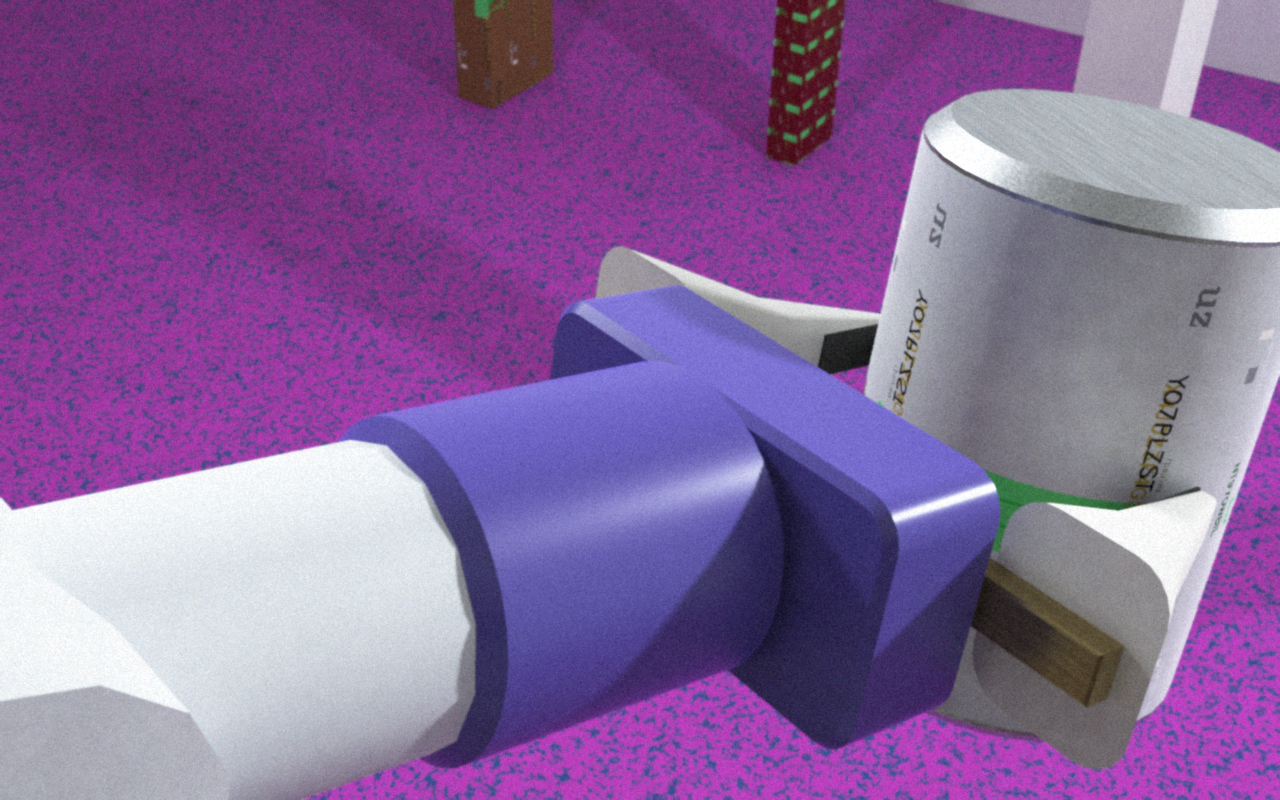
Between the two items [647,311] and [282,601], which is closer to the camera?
[282,601]

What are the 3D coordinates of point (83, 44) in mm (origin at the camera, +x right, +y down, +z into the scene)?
(-1002, -640, 2947)

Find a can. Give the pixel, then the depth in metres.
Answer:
[1085,318], 0.275 metres

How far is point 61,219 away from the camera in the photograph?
97.20 inches

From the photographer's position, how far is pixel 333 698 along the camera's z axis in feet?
0.663

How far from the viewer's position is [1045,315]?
0.910ft

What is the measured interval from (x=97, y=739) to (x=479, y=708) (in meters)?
0.060

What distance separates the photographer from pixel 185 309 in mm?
2285

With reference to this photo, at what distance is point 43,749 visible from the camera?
16.5 cm

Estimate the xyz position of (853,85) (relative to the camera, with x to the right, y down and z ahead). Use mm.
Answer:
(374, -551, 2871)

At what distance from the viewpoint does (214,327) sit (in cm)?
225.1

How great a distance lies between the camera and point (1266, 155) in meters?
0.305

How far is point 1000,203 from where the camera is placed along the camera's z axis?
277 mm

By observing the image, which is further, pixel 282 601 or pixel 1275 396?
pixel 1275 396

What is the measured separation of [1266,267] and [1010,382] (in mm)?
46

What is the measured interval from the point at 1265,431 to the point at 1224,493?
1.938 m

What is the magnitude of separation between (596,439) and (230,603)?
5.9 cm

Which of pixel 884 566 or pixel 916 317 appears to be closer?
pixel 884 566
